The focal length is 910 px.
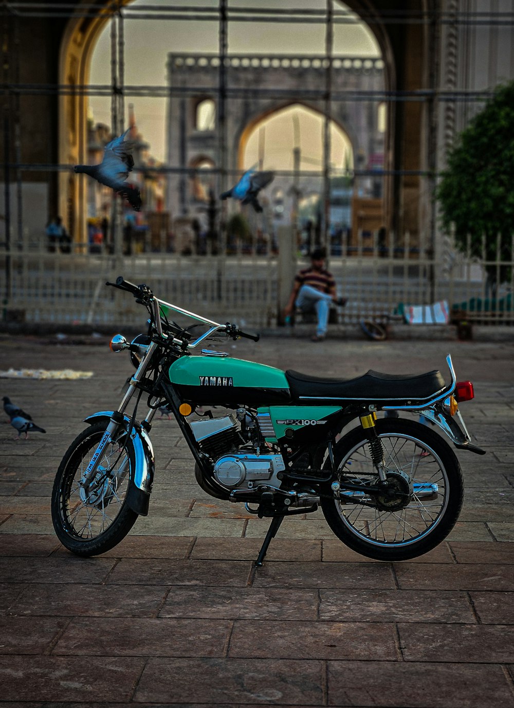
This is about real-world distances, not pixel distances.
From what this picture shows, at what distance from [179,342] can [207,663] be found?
1.31m

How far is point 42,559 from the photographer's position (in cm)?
358

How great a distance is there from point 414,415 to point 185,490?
255 cm

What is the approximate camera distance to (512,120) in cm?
1191

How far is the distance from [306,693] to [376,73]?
4546 cm

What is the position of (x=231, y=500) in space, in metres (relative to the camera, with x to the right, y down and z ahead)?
(-0.10, 0.57, 3.56)

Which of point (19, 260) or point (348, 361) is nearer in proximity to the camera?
point (348, 361)

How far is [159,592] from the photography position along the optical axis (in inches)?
128

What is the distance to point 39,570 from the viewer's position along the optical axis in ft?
11.3

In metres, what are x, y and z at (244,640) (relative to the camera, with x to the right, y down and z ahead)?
(-0.04, 0.89, 2.85)

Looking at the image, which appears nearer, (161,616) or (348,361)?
(161,616)

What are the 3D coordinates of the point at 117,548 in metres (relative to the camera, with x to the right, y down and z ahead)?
(-0.57, 0.79, 3.74)

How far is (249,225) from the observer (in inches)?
1417

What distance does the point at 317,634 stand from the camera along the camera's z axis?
2904 mm

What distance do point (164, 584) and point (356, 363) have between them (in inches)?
246

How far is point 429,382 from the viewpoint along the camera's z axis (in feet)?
11.5

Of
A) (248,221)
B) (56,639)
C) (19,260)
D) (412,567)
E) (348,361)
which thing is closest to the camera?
(56,639)

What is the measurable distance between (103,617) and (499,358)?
7.72 meters

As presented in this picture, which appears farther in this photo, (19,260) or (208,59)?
(208,59)

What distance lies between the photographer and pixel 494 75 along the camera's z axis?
57.1 feet

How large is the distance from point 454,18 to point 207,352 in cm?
1542

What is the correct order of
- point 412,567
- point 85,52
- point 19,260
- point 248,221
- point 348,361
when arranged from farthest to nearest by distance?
point 248,221, point 85,52, point 19,260, point 348,361, point 412,567

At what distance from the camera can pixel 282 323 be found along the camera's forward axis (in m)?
12.1
